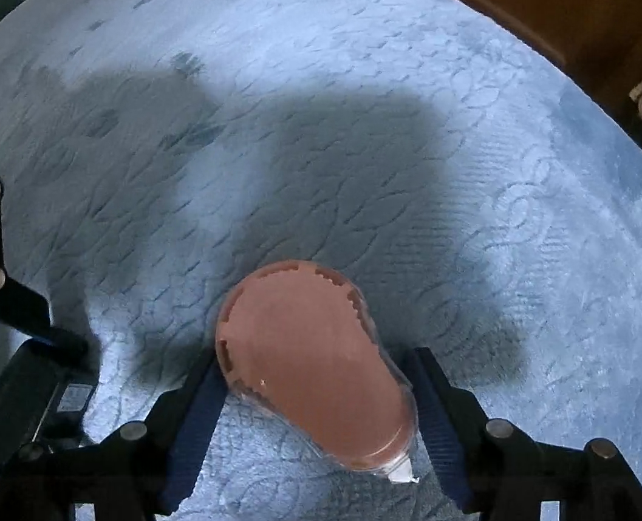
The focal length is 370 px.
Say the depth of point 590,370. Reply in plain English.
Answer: The depth at point 590,370 is 0.116 metres.
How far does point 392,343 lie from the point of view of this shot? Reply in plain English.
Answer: In this image, the depth of point 392,343 is roughly 0.121 metres.
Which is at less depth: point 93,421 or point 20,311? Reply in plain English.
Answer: Weighing point 93,421 against point 20,311 for camera distance, the nearer is point 20,311.
